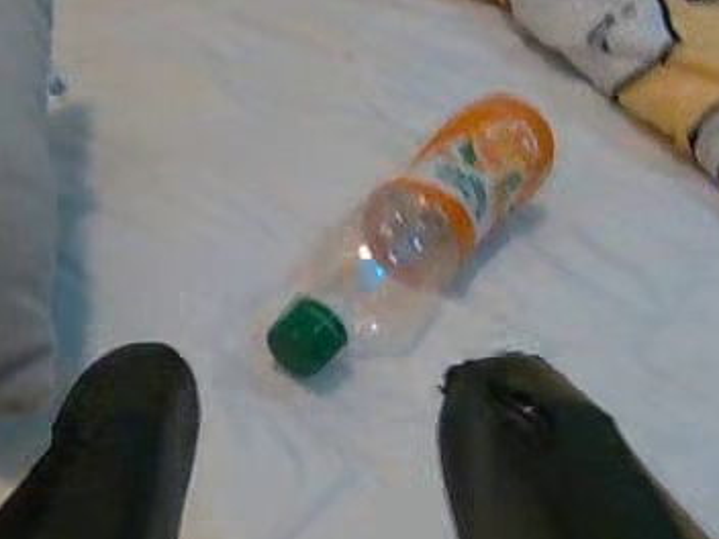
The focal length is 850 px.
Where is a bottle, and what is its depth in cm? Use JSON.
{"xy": [374, 282], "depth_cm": 39.4}
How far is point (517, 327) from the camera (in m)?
0.39
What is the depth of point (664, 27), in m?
0.50
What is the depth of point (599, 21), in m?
0.52
